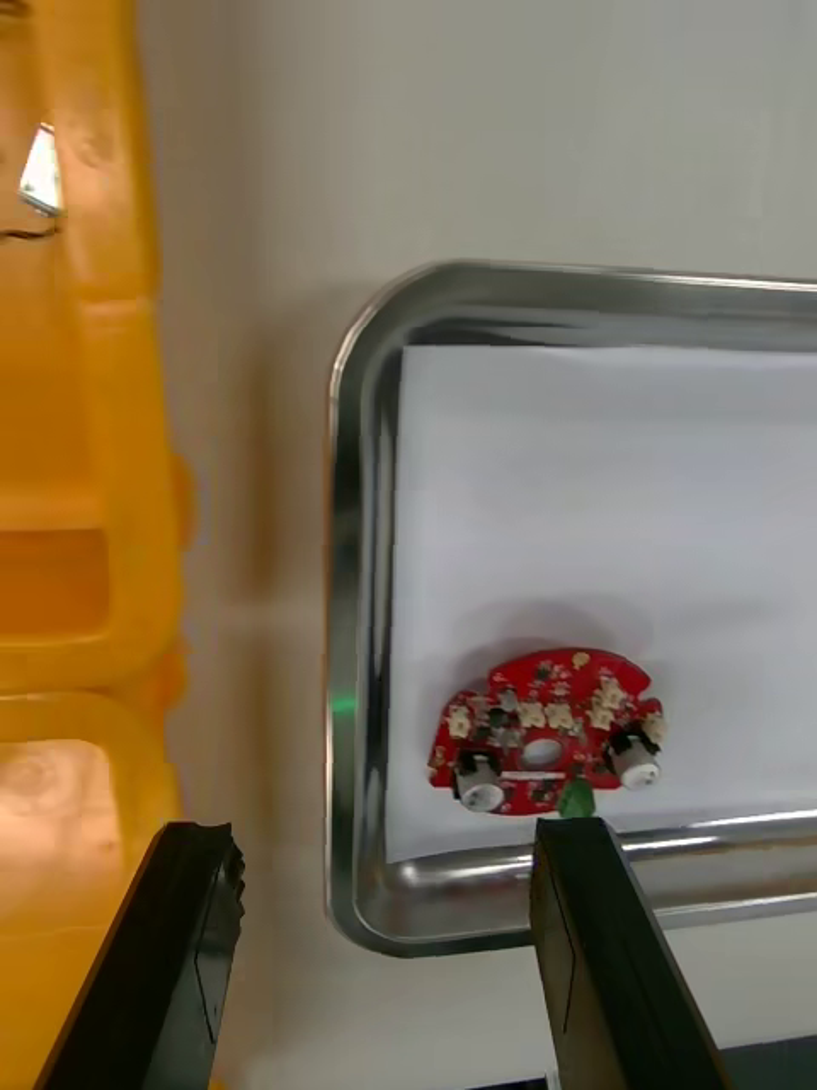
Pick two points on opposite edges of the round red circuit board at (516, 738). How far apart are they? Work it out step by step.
Real span ≈ 9.3 cm
Edge pixels: (429, 762), (658, 701)
Span in the image = √((658 - 429)² + (762 - 701)²) = 237 px
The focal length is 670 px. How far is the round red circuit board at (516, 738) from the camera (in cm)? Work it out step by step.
Depth = focal length × real span / span in the image = 670 × 9.3 / 237 = 26.3 cm
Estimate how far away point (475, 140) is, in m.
0.198
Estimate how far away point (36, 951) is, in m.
0.273
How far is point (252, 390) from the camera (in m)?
0.214
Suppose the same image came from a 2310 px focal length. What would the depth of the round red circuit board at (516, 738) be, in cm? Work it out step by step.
Depth = focal length × real span / span in the image = 2310 × 9.3 / 237 = 90.6 cm
